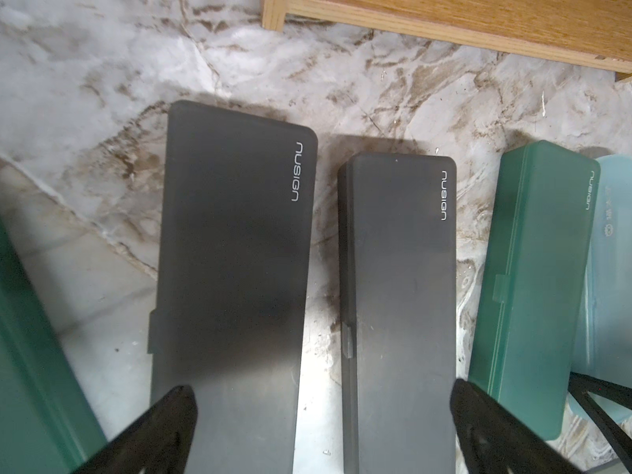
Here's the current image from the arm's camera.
Does the extended centerline of the gripper come within 0.02 metres of the black case at (226, 321)? Reply YES or NO. NO
To center the gripper on the green case at (545, 200), go left or right? Easy: right.
How far forward, along the gripper's axis, is the green case at (545, 200) from the tips of the jaws? That'd be 0.114 metres.
How far forward of the tool tip is the black case at (226, 321), along the tool axis? It's 0.034 metres.
Is moving up or moving down in the wrist cam view what aims the gripper at the green case at (545, 200)? The answer is up.
